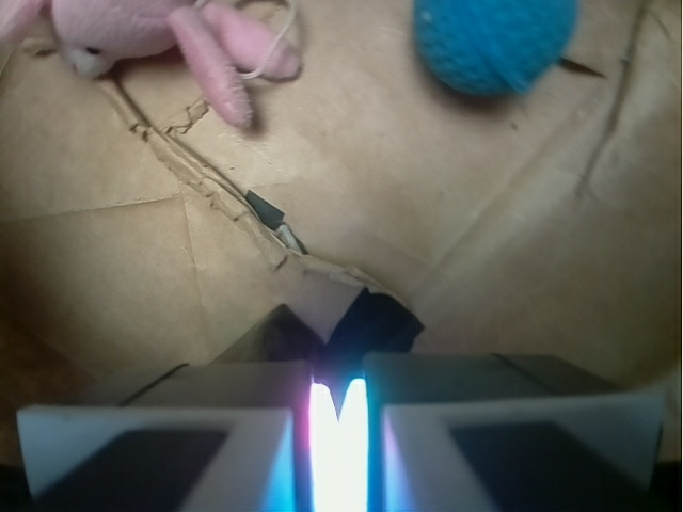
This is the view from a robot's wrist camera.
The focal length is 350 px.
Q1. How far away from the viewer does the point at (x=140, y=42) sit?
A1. 3.4 inches or so.

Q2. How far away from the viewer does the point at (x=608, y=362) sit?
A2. 4.9 inches or so.

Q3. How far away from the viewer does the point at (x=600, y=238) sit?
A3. 4.5 inches or so.

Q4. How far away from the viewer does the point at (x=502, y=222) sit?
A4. 4.6 inches or so.

